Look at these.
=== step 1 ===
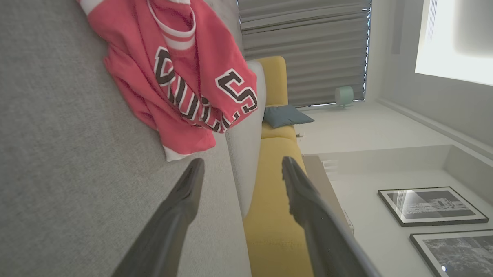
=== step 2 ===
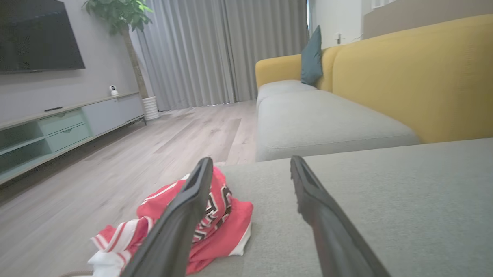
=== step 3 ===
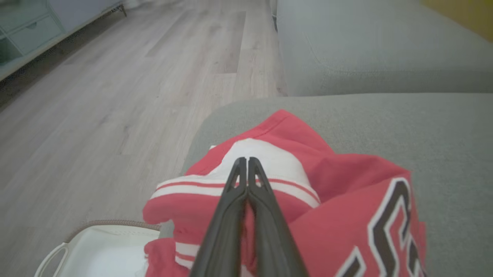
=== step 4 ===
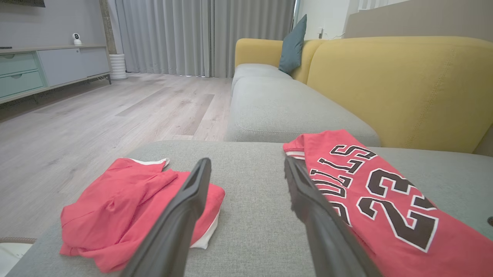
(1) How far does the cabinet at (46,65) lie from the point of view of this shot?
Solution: 1.61 meters
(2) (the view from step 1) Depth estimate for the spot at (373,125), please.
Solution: 2.56 meters
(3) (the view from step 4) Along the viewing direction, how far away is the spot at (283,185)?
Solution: 0.32 meters
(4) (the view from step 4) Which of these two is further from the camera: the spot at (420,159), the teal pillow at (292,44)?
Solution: the teal pillow at (292,44)
